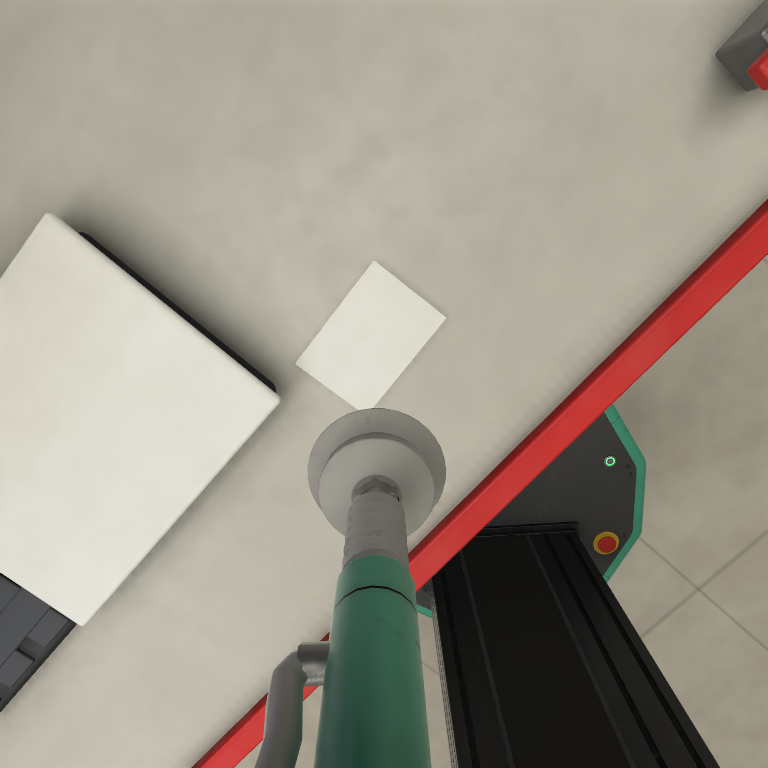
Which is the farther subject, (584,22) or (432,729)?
(432,729)

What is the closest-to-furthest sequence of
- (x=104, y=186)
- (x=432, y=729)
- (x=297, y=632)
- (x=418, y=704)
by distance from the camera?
(x=418, y=704) → (x=104, y=186) → (x=297, y=632) → (x=432, y=729)

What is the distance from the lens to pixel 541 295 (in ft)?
1.425

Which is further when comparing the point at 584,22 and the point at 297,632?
the point at 297,632

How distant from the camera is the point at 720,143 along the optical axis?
405mm

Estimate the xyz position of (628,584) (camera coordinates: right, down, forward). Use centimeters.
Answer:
(59.1, 48.5, 140.2)

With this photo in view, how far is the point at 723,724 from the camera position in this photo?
5.003ft

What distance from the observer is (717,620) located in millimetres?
1433

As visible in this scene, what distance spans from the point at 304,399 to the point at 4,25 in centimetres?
32.0

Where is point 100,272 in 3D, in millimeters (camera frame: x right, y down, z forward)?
(-192, -76, 393)

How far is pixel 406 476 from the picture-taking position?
0.563ft

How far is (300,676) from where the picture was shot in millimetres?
105

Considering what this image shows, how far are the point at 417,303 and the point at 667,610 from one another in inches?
52.99

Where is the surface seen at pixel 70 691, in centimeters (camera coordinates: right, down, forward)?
(-28.8, 28.3, 53.3)

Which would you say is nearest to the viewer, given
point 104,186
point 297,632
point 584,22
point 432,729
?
point 584,22

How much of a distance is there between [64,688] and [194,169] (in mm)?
476

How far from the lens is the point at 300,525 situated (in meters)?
0.487

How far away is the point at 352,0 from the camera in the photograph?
37.9 centimetres

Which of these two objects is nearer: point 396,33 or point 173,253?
point 396,33

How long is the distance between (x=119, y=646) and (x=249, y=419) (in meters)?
0.270

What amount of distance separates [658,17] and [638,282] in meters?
0.174

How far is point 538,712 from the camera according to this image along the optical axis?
687mm

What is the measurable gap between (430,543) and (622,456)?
68.2 cm
